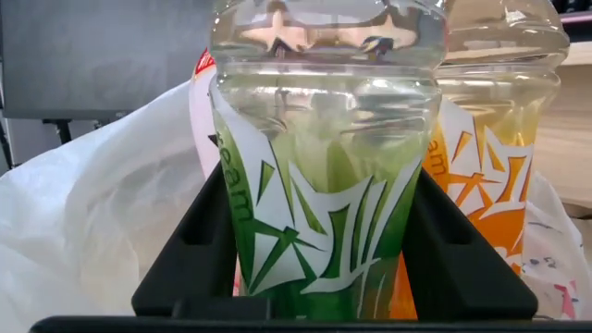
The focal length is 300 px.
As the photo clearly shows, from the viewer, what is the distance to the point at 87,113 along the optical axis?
0.513 m

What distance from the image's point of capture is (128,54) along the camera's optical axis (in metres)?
0.484

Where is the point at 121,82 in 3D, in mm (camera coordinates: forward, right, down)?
(490, -285, -132)

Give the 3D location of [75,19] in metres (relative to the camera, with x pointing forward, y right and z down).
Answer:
(0.506, -0.372, -0.242)

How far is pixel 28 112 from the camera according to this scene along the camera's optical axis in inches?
21.48

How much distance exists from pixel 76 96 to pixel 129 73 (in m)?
0.120

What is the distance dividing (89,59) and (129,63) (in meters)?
0.085

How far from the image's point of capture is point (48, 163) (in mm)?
161

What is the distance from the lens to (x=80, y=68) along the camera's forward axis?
0.511 meters

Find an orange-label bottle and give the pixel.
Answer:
(489, 185)

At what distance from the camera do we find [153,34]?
1.540 feet

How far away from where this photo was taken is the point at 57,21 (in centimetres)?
51.2

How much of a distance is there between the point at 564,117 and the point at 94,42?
680 mm

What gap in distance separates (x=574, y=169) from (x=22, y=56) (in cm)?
85.2

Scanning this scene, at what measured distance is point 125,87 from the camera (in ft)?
1.602
